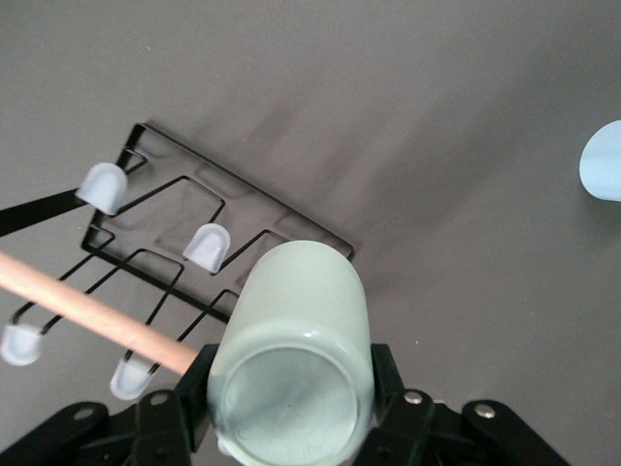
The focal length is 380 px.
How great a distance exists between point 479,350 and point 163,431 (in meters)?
0.387

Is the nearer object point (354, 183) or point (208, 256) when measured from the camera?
point (208, 256)

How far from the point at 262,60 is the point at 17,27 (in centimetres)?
19.7

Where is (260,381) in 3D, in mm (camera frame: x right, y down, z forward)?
(-17, 48, 122)

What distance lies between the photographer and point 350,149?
1.119 ft

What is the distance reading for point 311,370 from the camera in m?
0.121

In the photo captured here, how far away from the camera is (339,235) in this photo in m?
0.362

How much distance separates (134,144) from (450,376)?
15.61 inches

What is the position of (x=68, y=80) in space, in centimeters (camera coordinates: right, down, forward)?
(-20.6, -13.0, 31.3)

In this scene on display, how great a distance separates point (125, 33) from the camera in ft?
1.005

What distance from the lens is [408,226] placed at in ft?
1.192

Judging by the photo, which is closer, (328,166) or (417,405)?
(417,405)

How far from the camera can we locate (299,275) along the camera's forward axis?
15.8cm

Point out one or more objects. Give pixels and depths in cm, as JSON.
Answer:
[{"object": "black cup holder", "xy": [238, 199], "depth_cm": 34.8}, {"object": "mint green cup", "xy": [292, 350], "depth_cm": 12.0}, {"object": "light blue cup", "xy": [604, 160], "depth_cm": 33.2}]

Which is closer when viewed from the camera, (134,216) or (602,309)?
(134,216)

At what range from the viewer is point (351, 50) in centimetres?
31.9

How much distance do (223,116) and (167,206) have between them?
9.7 centimetres

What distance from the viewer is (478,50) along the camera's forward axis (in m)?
0.325
